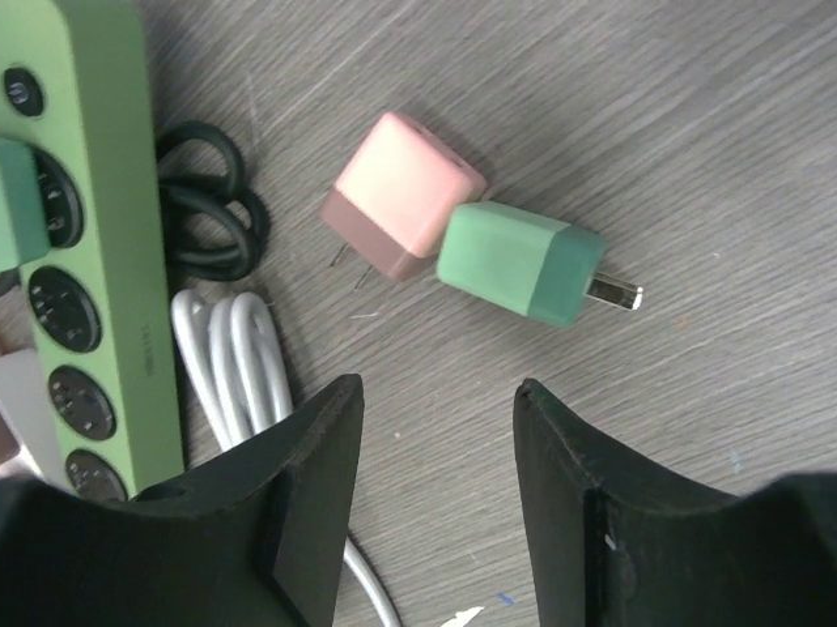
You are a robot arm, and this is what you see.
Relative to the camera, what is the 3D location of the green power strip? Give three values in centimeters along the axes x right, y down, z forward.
-12.8, -4.2, 19.0
